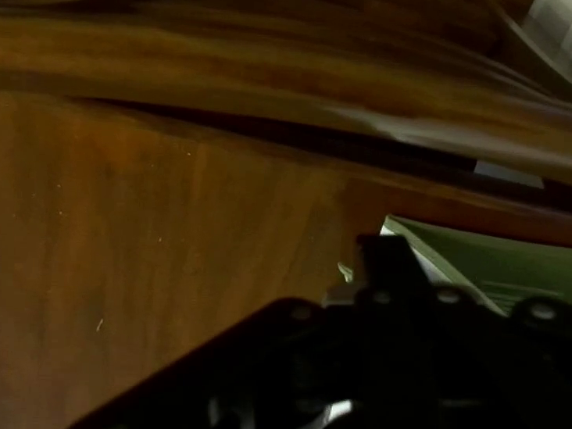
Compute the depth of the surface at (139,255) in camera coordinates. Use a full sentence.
The distance between the camera and the surface at (139,255) comes out to 40.1 cm.

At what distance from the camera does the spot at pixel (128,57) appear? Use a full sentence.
The camera sees the spot at pixel (128,57) at a depth of 13.1 cm.

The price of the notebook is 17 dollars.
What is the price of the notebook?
17 dollars

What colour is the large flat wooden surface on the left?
Brown

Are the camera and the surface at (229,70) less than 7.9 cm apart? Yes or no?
no

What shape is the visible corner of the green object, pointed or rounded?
Pointed

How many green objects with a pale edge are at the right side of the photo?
One

